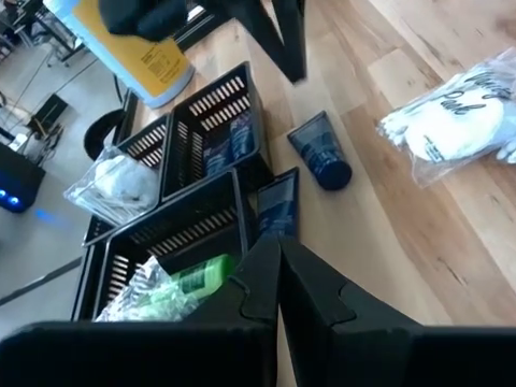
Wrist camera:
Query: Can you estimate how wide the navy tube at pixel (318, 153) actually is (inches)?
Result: Approx. 1.3 inches.
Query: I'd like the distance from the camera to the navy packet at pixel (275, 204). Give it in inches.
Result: Approx. 11.9 inches.
